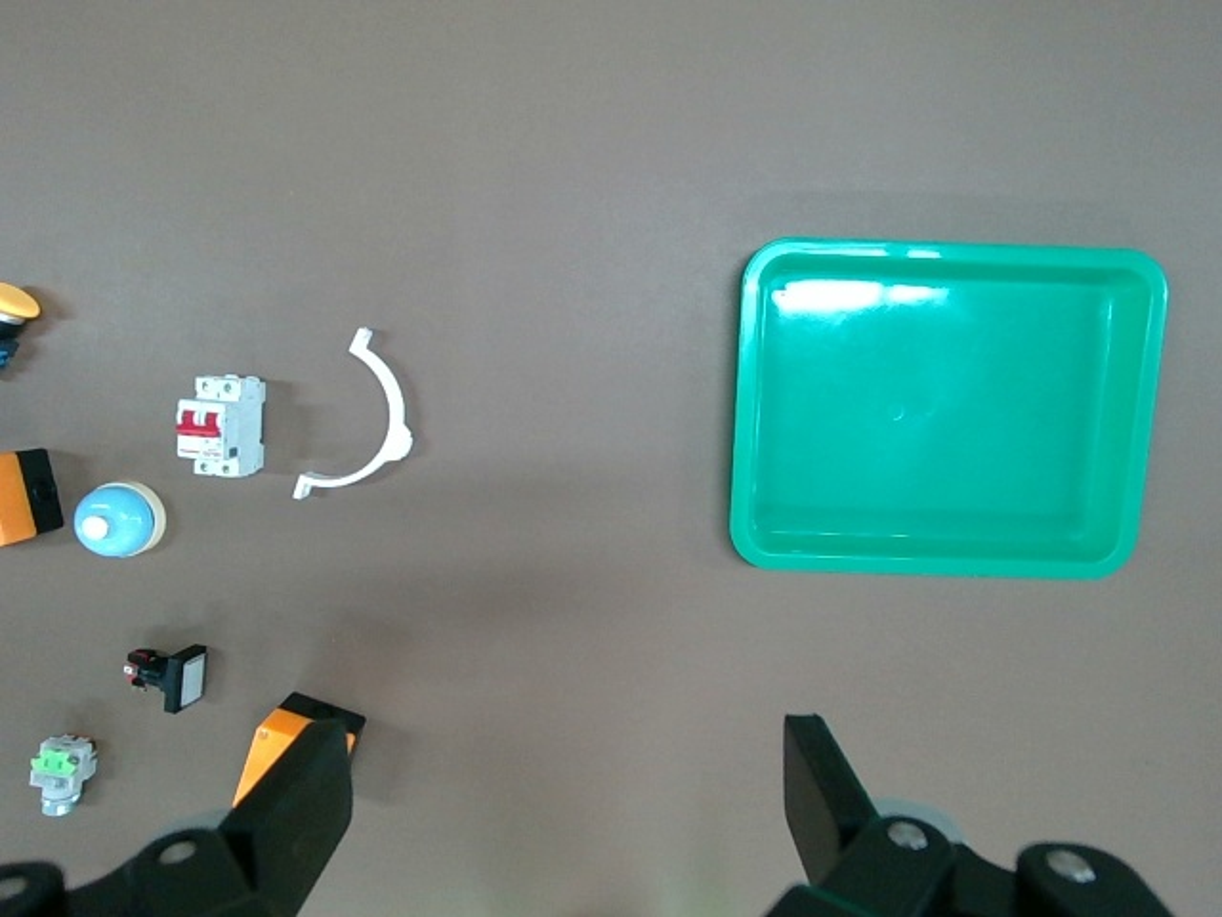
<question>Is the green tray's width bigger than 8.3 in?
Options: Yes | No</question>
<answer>Yes</answer>
